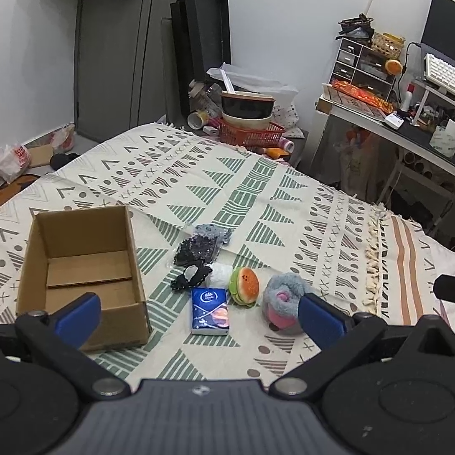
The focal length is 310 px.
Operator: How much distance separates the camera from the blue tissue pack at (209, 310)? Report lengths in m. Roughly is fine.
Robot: 0.42 metres
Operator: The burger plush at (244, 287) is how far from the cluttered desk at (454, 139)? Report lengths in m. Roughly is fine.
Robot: 0.70 metres
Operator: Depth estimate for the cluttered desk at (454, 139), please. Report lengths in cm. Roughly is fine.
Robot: 60 centimetres
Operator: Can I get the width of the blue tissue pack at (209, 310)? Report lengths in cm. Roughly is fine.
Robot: 5 centimetres
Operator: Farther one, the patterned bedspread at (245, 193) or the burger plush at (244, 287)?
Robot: the patterned bedspread
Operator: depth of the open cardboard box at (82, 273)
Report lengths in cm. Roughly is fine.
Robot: 47 centimetres
